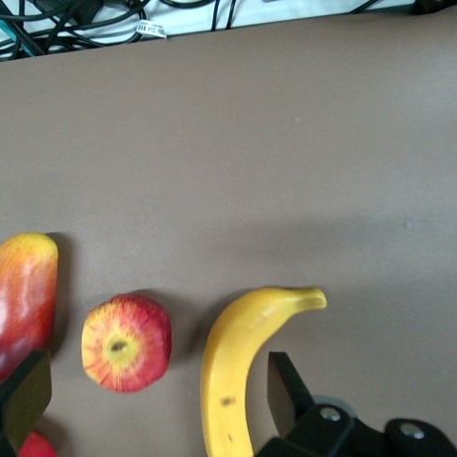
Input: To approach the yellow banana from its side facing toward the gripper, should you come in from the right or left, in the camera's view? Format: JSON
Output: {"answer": "left"}
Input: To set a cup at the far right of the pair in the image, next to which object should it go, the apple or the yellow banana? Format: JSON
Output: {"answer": "the yellow banana"}
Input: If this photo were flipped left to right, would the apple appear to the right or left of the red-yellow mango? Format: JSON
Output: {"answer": "left"}
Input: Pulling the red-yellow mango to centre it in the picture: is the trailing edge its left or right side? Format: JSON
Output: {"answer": "left"}
